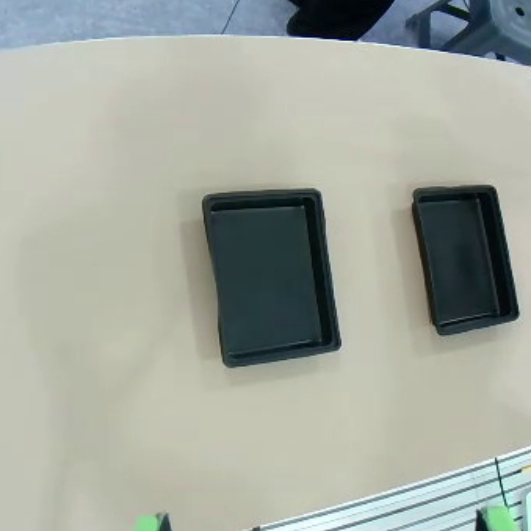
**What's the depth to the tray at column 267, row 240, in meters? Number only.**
0.641

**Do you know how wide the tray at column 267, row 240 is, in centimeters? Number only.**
13.1

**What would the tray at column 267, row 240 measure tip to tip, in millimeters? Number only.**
190

